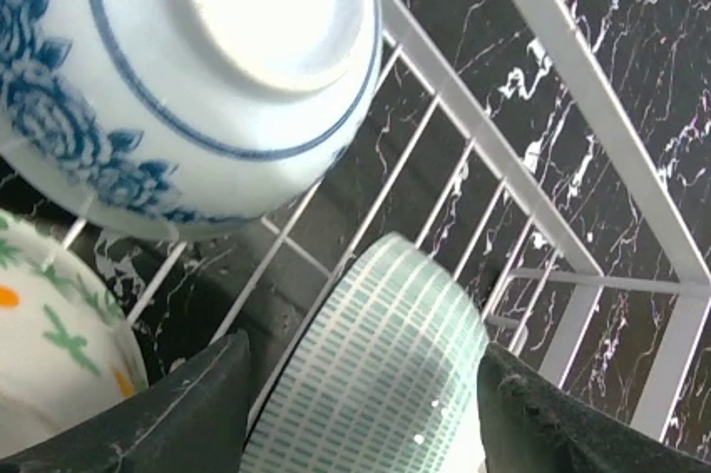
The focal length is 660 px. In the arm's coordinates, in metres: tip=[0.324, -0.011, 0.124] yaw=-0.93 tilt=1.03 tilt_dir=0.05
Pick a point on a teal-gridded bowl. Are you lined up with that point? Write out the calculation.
Teal-gridded bowl: at (360, 463)
Going straight down, the gripper lands at: (328, 344)
Offset right in the image ≈ 0.004 m
Offset up in the image ≈ -0.028 m
Image right, in the arm's axes = (cos(yaw), sin(yaw)) = (cos(-0.93), sin(-0.93)) = (0.598, -0.802)
Image up, in the arm's axes = (-sin(yaw), cos(yaw)) = (0.802, 0.598)
Move = offset right * image right + offset up * image up = 0.004 * (0.598, -0.802) + (-0.028) * (0.802, 0.598) = (-0.020, -0.020) m
Target = tip + move = (0.324, -0.011) + (-0.020, -0.020) = (0.304, -0.031) m
Distance to move = sqrt((-0.020)^2 + (-0.020)^2) = 0.028 m
Lined up (within 0.02 m)? 0.028 >= 0.02, so no
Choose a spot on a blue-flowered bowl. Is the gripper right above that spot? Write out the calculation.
Blue-flowered bowl: at (159, 30)
Going straight down, the gripper lands at: (328, 344)
Offset right in the image ≈ -0.038 m
Offset up in the image ≈ 0.068 m
Image right, in the arm's axes = (cos(yaw), sin(yaw)) = (cos(-0.93), sin(-0.93)) = (0.598, -0.802)
Image up, in the arm's axes = (-sin(yaw), cos(yaw)) = (0.802, 0.598)
Move = offset right * image right + offset up * image up = -0.038 * (0.598, -0.802) + 0.068 * (0.802, 0.598) = (0.032, 0.071) m
Target = tip + move = (0.324, -0.011) + (0.032, 0.071) = (0.356, 0.060) m
Distance to move = sqrt(0.032^2 + 0.071^2) = 0.078 m
Lined up (within 0.02 m)? 0.078 >= 0.02, so no
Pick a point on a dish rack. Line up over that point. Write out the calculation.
Dish rack: at (613, 131)
Going straight down, the gripper lands at: (328, 344)
Offset right in the image ≈ 0.121 m
Offset up in the image ≈ 0.061 m
Image right, in the arm's axes = (cos(yaw), sin(yaw)) = (cos(-0.93), sin(-0.93)) = (0.598, -0.802)
Image up, in the arm's axes = (-sin(yaw), cos(yaw)) = (0.802, 0.598)
Move = offset right * image right + offset up * image up = 0.121 * (0.598, -0.802) + 0.061 * (0.802, 0.598) = (0.121, -0.061) m
Target = tip + move = (0.324, -0.011) + (0.121, -0.061) = (0.445, -0.072) m
Distance to move = sqrt(0.121^2 + (-0.061)^2) = 0.136 m
Lined up before the move (within 0.02 m)? 0.136 >= 0.02, so no
